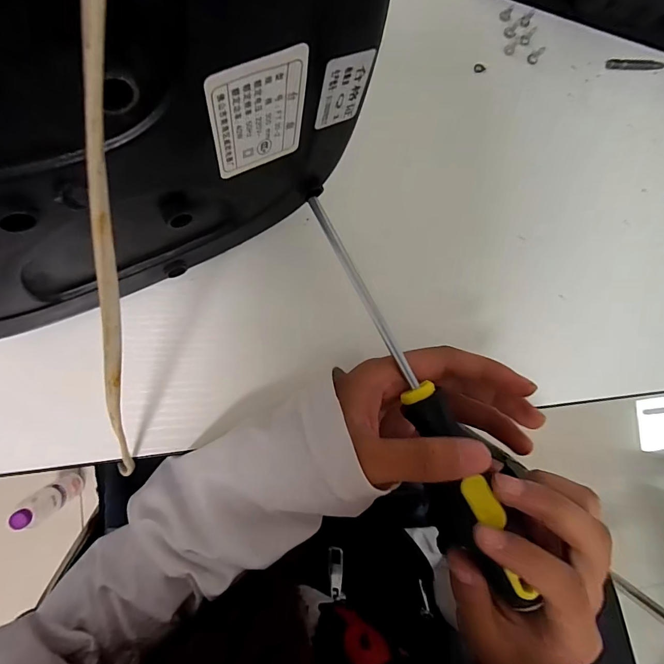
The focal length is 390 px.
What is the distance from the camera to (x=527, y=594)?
0.174 metres

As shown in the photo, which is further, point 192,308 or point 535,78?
point 535,78

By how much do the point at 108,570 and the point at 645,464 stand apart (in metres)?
1.472

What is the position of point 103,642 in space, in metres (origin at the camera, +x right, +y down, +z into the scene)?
(-0.132, 0.178, 0.224)

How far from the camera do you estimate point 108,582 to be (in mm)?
227

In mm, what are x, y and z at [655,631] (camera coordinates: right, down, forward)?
(975, 903, 1237)

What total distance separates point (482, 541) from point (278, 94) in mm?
188

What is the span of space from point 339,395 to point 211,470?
3.02 inches

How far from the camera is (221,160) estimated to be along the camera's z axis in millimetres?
143

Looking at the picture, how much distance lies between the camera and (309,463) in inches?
6.91

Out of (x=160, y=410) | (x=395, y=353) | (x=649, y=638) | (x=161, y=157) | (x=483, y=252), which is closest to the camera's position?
(x=161, y=157)

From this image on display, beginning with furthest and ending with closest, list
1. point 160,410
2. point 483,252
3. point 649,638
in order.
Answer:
point 649,638 → point 483,252 → point 160,410

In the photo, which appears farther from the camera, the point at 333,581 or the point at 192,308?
the point at 333,581

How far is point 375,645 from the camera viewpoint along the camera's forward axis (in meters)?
0.227

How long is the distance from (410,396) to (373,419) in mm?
21

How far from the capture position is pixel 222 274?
228mm

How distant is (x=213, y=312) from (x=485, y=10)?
0.282m

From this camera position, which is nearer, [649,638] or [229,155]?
[229,155]

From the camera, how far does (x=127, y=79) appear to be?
91mm

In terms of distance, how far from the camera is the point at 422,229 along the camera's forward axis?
264mm

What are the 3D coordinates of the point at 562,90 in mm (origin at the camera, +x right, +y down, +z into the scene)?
(165, -174, 278)

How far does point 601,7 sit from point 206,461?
0.386 m

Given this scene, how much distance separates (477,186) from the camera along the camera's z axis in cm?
26.7
